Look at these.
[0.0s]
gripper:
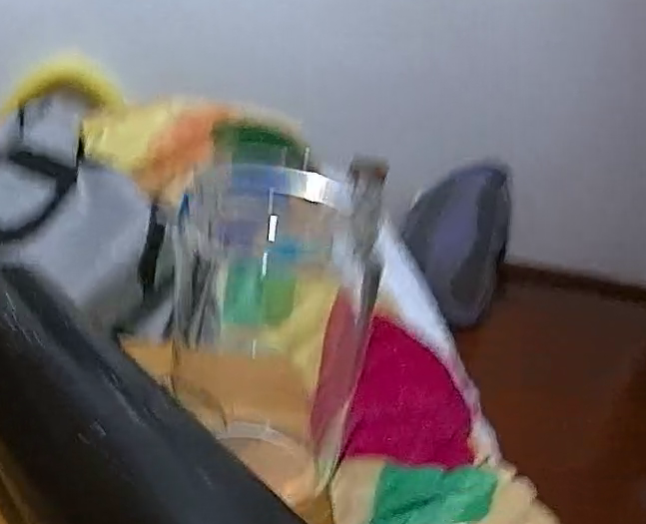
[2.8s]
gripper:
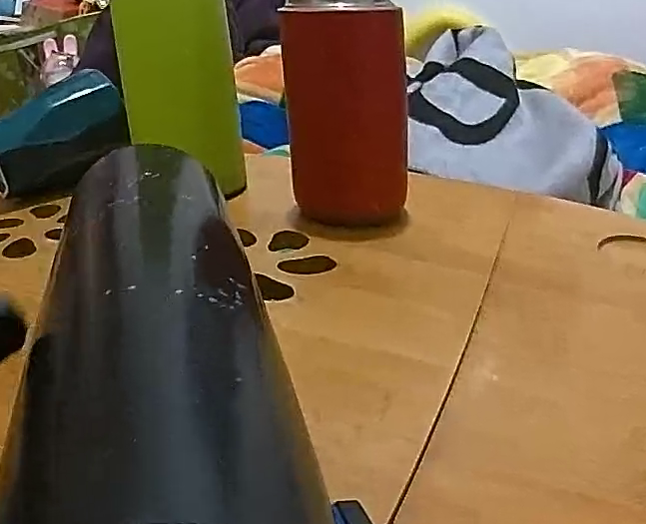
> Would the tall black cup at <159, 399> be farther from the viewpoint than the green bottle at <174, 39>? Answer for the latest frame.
No.
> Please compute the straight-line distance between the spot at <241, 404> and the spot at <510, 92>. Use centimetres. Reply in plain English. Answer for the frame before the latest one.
Between the spot at <241, 404> and the spot at <510, 92>, the distance is 181 cm.
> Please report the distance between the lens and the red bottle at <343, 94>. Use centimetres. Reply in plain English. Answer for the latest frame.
Seen from the camera, the red bottle at <343, 94> lies at a depth of 28 cm.
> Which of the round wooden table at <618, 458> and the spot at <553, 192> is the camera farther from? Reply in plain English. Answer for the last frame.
Out of the round wooden table at <618, 458> and the spot at <553, 192>, the one further from the camera is the spot at <553, 192>.
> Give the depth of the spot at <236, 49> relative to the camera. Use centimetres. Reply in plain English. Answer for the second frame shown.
The spot at <236, 49> lies at roughly 101 cm from the camera.
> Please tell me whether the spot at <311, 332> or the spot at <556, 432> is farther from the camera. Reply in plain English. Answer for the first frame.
Of the spot at <311, 332> and the spot at <556, 432>, the camera is farther from the spot at <556, 432>.
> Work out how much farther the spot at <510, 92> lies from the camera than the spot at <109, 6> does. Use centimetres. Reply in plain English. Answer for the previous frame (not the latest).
The spot at <510, 92> sits deeper in the scene than the spot at <109, 6>, by 29 cm.
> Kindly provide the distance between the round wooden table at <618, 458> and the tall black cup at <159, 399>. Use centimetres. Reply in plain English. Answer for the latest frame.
distance from the round wooden table at <618, 458> to the tall black cup at <159, 399> is roughly 15 cm
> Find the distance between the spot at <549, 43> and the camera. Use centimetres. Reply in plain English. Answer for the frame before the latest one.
The spot at <549, 43> is at a depth of 174 cm.
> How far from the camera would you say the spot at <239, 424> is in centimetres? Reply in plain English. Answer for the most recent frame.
The camera is separated from the spot at <239, 424> by 9 cm.
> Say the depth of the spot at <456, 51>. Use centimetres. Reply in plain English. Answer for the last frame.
The camera's distance to the spot at <456, 51> comes out to 69 cm.
